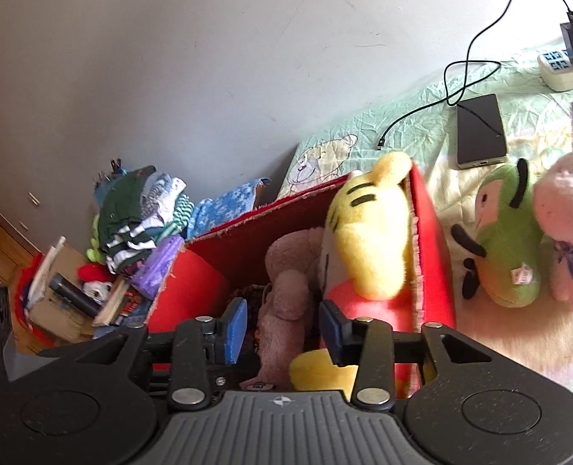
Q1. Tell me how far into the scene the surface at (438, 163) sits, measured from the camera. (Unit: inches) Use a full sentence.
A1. The range from the camera to the surface at (438, 163) is 15 in.

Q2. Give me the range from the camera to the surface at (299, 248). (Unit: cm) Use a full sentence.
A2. The camera sees the surface at (299, 248) at a depth of 27 cm.

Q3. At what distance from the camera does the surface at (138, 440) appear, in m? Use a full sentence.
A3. Looking through the camera, the surface at (138, 440) is about 0.04 m away.

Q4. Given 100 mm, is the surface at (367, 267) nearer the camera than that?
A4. no

